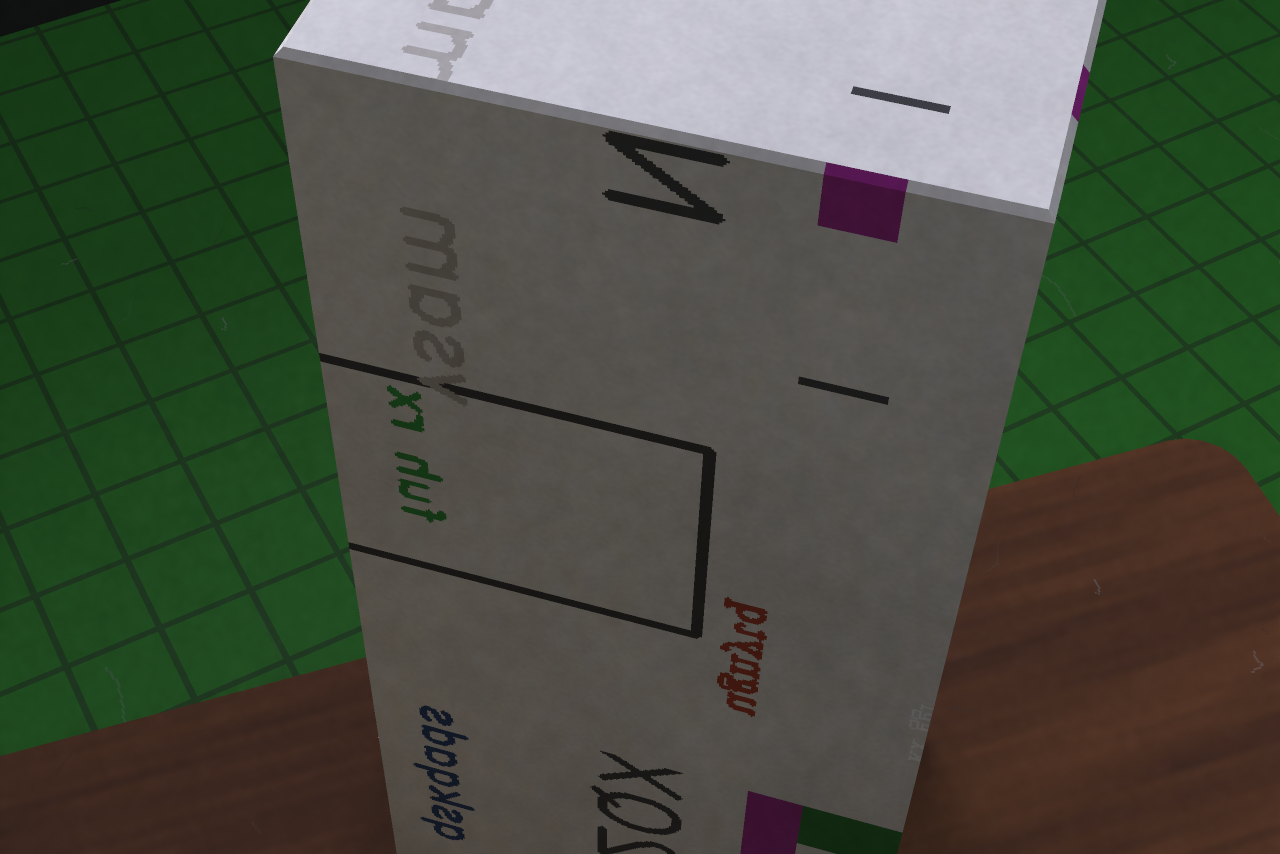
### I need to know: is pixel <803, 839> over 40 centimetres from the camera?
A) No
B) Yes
A)

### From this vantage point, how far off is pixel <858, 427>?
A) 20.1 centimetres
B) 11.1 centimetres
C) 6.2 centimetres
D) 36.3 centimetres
A)

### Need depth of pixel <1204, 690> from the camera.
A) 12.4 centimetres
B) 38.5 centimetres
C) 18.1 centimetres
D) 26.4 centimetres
B)

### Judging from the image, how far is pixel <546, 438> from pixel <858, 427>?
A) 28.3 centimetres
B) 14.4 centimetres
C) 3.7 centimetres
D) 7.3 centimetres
C)

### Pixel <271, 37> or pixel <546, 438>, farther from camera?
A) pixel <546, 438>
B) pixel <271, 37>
B)

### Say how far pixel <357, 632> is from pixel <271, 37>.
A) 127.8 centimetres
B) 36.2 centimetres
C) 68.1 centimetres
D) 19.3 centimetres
D)

